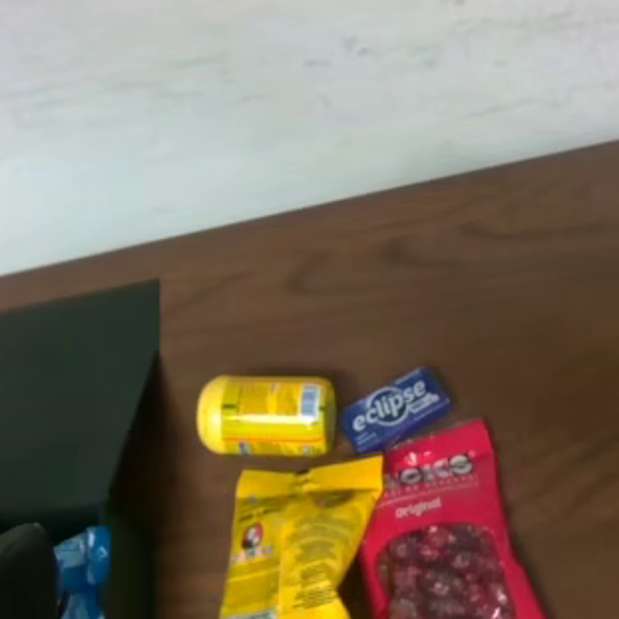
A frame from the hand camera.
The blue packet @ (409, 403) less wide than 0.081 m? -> yes
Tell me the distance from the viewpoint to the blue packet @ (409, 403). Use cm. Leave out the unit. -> 47.5
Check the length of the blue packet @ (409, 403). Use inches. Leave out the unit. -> 3.1
